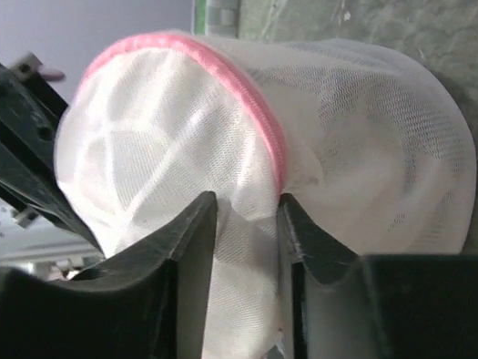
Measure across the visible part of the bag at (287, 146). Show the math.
Actual span ≈ 18.6 cm
Edge pixels: (104, 250), (426, 69)
Span in the image = sqrt((426 - 104)^2 + (250 - 69)^2) = 369 px
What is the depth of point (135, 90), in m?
0.16
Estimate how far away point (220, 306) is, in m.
0.15
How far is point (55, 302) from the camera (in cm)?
4.0
